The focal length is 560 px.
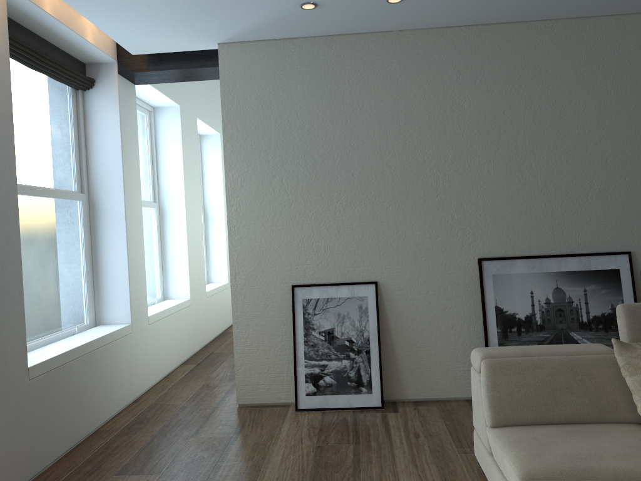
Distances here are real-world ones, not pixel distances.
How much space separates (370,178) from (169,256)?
3.22 meters

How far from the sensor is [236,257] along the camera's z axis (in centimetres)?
459

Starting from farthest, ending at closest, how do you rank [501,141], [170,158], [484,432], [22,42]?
1. [170,158]
2. [501,141]
3. [22,42]
4. [484,432]

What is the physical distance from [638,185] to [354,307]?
2431 mm

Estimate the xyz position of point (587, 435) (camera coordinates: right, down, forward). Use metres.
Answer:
(1.27, 0.93, 2.63)

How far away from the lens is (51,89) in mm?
4498

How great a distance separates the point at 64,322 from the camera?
445cm

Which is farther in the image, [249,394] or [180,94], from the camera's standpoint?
[180,94]

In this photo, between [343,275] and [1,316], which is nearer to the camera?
[1,316]

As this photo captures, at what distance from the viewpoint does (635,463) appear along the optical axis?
2328 mm

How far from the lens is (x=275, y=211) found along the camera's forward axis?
4557 mm

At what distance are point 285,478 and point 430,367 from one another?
5.68ft

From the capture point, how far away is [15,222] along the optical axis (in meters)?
3.33

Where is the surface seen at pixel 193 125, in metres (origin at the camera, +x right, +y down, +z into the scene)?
(-1.65, -1.48, 7.17)

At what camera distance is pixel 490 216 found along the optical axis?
14.6 ft

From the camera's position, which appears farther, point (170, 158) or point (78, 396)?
point (170, 158)

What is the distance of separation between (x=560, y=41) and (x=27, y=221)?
168 inches

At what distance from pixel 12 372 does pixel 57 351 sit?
1.98ft

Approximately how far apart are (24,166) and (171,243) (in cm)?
273

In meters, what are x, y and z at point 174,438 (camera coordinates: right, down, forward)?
(-1.04, 1.40, 3.95)

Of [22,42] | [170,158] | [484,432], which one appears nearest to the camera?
[484,432]

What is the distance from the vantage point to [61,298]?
14.5 feet

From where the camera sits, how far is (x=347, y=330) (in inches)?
176
